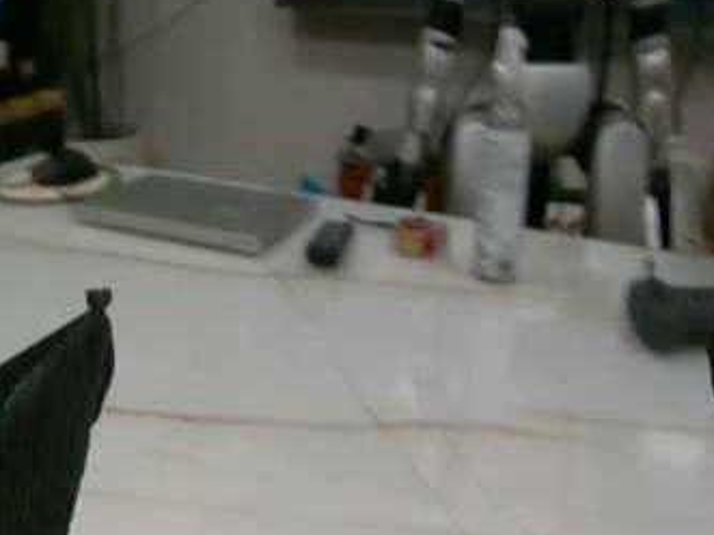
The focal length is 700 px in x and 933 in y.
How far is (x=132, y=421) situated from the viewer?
571mm

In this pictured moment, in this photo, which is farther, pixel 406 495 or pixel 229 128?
pixel 229 128

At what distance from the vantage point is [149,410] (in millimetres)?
584

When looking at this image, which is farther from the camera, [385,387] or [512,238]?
[512,238]

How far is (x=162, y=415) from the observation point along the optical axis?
0.580 m

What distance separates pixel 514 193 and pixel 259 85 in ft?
7.463

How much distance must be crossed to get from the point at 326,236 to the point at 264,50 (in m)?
2.140

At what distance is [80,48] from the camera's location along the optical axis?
2892mm

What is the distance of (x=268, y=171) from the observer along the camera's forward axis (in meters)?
2.997

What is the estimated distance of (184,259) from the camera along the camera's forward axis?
0.871 metres

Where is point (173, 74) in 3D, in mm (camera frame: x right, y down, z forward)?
(-811, -639, 3093)

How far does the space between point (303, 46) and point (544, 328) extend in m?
2.249

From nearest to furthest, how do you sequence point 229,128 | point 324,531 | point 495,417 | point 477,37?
1. point 324,531
2. point 495,417
3. point 477,37
4. point 229,128

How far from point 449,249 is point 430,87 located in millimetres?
306

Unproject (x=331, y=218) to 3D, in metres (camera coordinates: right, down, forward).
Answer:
(-0.036, -0.050, 0.964)

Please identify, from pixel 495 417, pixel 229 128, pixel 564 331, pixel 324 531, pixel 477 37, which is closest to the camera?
pixel 324 531

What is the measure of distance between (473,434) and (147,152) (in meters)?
2.686

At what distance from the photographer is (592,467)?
538 millimetres

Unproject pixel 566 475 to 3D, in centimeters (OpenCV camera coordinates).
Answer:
(15.9, 11.8, 52.6)

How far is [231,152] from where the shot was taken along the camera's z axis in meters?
3.061

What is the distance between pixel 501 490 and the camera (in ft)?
1.673

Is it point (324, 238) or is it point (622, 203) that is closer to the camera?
point (324, 238)

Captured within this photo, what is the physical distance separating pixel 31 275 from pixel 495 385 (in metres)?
0.554
